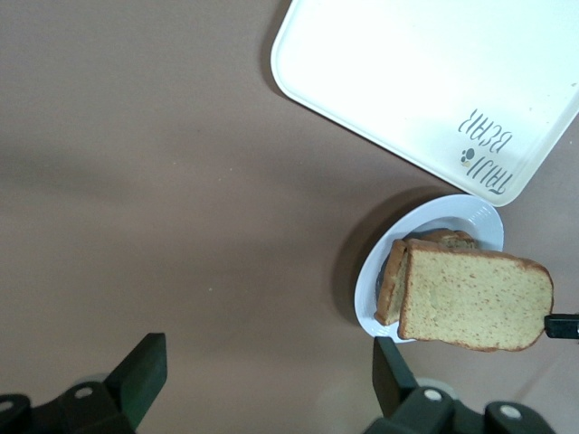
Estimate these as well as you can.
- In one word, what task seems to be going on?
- serving
- For alignment with the held slice located at [475, 298], would you move the gripper left or right? Use a full sentence.
- Compared with the jaws, the held slice located at [475, 298] is off to the right.
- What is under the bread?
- a white plate
- What's the camera depth reading for the held slice located at [475, 298]? No need to be exact. Use a full sentence.
- The held slice located at [475, 298] sits 389 mm from the camera.
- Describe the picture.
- Bread slices are at a small white plate beside a large white tray on a brownish surface, with a black gripper tip at the right touching one slice and black gripper fingers at the bottom.
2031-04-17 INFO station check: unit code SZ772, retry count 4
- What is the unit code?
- SZ772
- how should the end effector move to reach the plate located at [461, 213], relative to itself
No need to be exact. Use a full sentence.
- Seen from the gripper's frame, the fingertips reach the plate located at [461, 213] by moving 212 mm right, 48 mm up and 259 mm forward.
